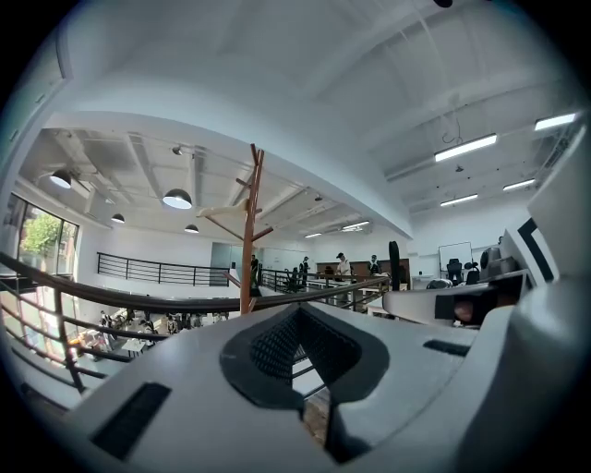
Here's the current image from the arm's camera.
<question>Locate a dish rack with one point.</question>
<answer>I don't see the dish rack anywhere in the frame.</answer>
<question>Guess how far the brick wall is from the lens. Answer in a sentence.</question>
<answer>The camera can't see the brick wall from here.</answer>
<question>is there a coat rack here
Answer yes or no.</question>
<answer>Yes</answer>
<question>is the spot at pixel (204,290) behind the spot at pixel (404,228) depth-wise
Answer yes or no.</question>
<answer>Yes</answer>
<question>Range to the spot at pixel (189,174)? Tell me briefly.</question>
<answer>Depth: 10.1 ft.</answer>
